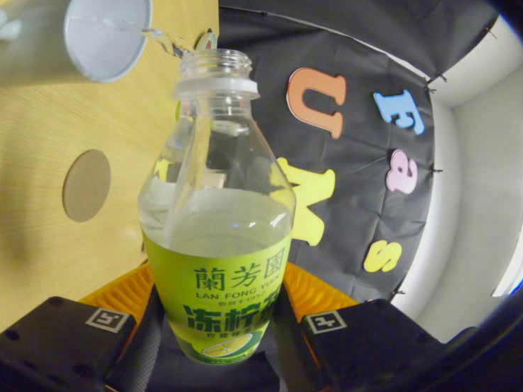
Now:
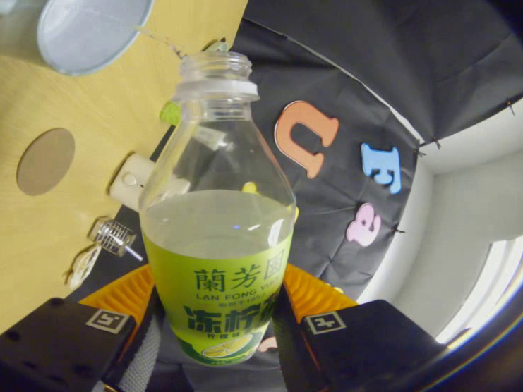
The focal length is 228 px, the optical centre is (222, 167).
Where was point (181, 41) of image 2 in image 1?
[174, 36]
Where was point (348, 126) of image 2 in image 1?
[354, 80]
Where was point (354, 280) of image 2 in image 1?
[408, 231]
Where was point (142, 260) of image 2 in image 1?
hidden
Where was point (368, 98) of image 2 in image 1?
[363, 49]
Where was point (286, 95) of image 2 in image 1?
[287, 66]
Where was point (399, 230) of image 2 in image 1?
[437, 170]
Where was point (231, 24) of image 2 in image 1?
[212, 14]
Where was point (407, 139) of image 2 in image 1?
[414, 80]
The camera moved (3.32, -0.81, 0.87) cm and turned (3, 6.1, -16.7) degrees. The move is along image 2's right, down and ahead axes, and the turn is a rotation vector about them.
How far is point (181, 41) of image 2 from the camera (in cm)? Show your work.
Same point in image 1: (174, 36)
Lens distortion: too large to triangulate
Depth by eye ≈ 47.3 cm
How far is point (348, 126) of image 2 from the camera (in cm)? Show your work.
Same point in image 1: (354, 80)
Lens distortion: too large to triangulate
Depth by eye ≈ 95.0 cm
